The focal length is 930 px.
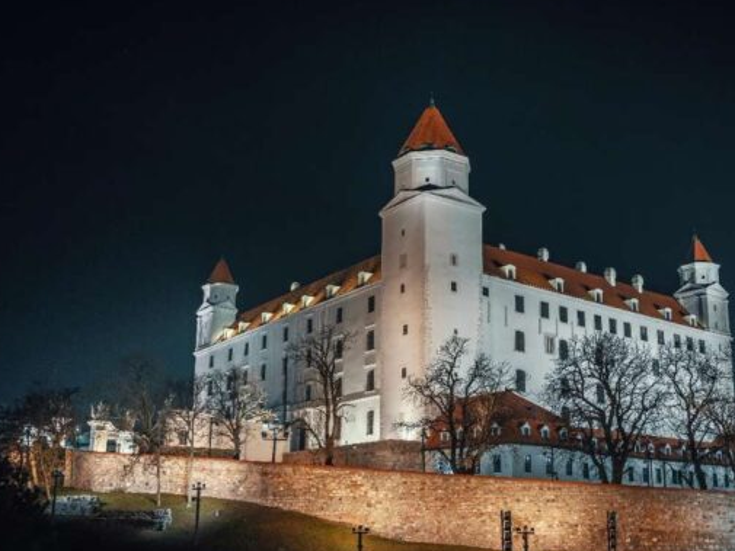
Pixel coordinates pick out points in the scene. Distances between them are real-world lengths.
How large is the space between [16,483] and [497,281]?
1995 inches

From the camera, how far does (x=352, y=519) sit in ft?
134

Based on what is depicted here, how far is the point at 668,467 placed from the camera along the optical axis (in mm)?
61071

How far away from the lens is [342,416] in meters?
69.3

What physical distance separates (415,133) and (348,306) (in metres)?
14.7

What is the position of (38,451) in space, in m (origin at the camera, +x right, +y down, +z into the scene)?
(-18.68, 10.05, 53.68)

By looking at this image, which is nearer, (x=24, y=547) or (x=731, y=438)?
(x=24, y=547)

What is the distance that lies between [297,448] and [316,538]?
1313 inches

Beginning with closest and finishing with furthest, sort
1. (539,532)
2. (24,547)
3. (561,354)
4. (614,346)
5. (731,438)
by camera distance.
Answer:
1. (24,547)
2. (539,532)
3. (731,438)
4. (614,346)
5. (561,354)

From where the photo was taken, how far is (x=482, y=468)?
179ft

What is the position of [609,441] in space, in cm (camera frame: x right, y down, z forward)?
(1247, 857, 4709)

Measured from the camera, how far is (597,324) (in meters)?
77.2

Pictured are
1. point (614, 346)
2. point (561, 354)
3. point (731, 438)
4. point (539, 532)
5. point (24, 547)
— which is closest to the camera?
point (24, 547)

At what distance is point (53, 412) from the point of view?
5699 cm

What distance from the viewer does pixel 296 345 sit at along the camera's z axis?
77924 millimetres

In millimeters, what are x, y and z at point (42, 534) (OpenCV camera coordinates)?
(-8261, 6614, 23959)

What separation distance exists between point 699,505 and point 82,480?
31.9 m

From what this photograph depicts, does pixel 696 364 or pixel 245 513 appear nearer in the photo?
pixel 245 513

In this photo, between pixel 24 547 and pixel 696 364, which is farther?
pixel 696 364

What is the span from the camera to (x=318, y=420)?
69.3m

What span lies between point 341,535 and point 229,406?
37.1 meters

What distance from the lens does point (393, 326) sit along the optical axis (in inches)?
2646

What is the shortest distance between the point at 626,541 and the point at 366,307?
3795cm
